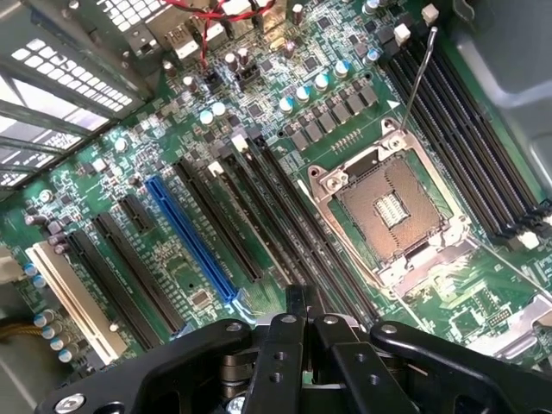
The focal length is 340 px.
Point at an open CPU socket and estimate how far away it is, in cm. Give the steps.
Position in the image: (392, 208)
Opposite edges: (356, 155), (429, 269)
Size in the image = √((429 − 356)² + (269 − 155)²) = 135 px
True size ≈ 8.5 cm
Distance from the camera = focal length × true size ÷ size in the image = 340 × 8.5 ÷ 135 = 21.4 cm
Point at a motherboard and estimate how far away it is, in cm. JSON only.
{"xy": [181, 285], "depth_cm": 22.0}
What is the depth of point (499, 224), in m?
0.22
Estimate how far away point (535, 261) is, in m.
0.22
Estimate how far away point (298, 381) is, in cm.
7.8
